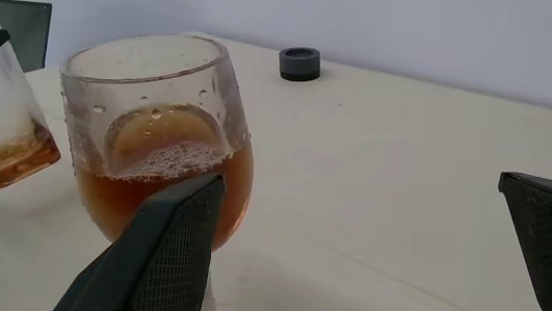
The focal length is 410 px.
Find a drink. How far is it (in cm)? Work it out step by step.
Pixel: (159, 145)
Edges: (76, 166), (252, 182)
Size in the image = √((252 - 76)² + (182 - 166)²) = 177 px
True size ≈ 6.9 cm
Distance = focal length × true size / size in the image = 410 × 6.9 / 177 = 16.0 cm
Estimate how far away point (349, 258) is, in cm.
30.4
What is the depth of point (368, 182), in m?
0.39
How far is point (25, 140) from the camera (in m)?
0.29
